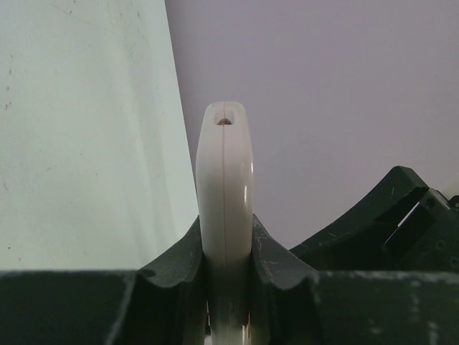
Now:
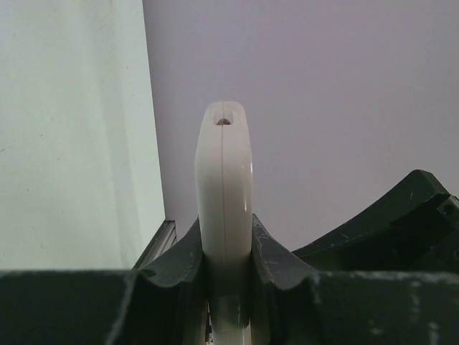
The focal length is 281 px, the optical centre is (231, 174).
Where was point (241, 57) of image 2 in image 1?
[265, 65]
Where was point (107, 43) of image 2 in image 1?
[137, 67]
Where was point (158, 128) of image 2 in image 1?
[190, 141]
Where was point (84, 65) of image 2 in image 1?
[117, 89]
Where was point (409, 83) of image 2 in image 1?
[449, 71]
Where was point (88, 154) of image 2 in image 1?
[123, 168]
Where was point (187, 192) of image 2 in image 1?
hidden
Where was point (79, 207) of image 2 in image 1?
[117, 217]
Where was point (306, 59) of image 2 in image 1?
[332, 59]
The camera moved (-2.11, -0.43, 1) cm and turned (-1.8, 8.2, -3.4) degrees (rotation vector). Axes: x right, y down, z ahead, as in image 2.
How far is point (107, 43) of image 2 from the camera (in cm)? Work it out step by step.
In image 1: (137, 67)
Lens distortion: small
Without the rotation = (137, 67) rotated by (1.8, -8.2, 3.4) degrees = (96, 43)
Shift in x = 96 - 107 = -11 px
Pixels from centre = 96 - 231 = -135 px
Depth = (focal length · move right - pixels from centre · move ahead) / shift = (281 · (-2.11) - (-135) · 1) / (-11) = (-592.91 - (-135)) / (-11) = -457.91 / (-11) = 41.6 cm
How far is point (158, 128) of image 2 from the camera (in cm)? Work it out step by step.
In image 1: (190, 141)
Lens distortion: small
Without the rotation = (190, 141) rotated by (1.8, -8.2, 3.4) degrees = (150, 127)
Shift in x = 150 - 158 = -8 px, too small to triangulate
Estimated depth ≈ 72.4 cm
